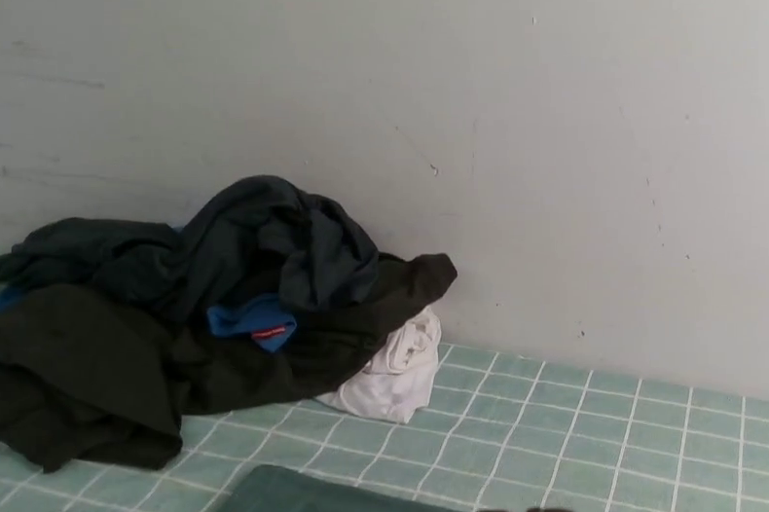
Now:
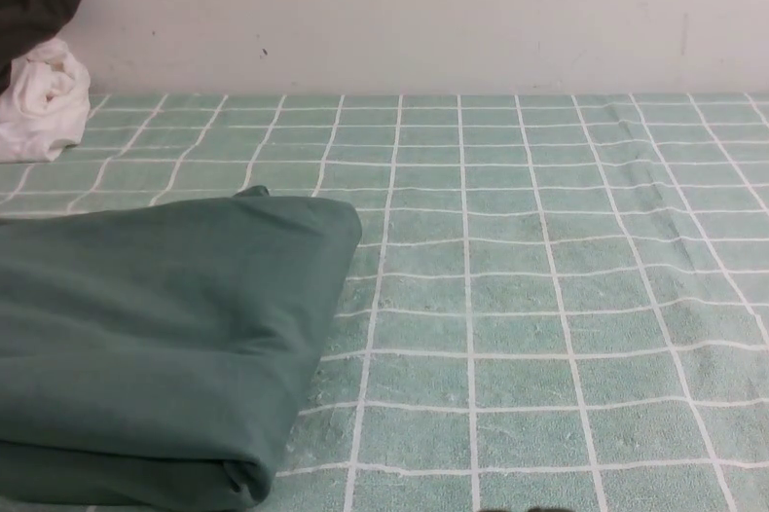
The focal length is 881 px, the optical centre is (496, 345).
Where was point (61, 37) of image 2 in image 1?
[429, 306]
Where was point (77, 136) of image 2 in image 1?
[426, 397]
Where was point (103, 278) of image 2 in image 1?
out of view
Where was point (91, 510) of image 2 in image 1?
out of view
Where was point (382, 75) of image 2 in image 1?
[678, 367]
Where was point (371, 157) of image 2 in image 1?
[658, 469]
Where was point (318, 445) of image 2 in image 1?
out of view
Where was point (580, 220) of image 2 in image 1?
out of view
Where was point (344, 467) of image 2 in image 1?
out of view
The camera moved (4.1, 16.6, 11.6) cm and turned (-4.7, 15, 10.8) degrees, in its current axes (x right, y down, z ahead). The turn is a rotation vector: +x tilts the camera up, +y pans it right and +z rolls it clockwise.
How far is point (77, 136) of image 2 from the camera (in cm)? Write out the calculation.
In image 1: (426, 397)
Lens distortion: small
Corrected for the turn = (426, 397) rotated by (4.7, -15, -10.8) degrees = (190, 361)
Parallax in y = 361 − 136 = 225 px
Pixels from centre = 361 − 345 = 16 px
Depth = (focal length × move down − pixels from centre × move ahead) ÷ parallax = (881 × 16.6 − 16 × 11.6) ÷ 225 = (14624.6 − 185.6) ÷ 225 = 14439 ÷ 225 = 64.2 cm
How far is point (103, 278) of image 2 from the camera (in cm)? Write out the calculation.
In image 1: out of view, so can't triangulate
Depth ≈ 39.8 cm
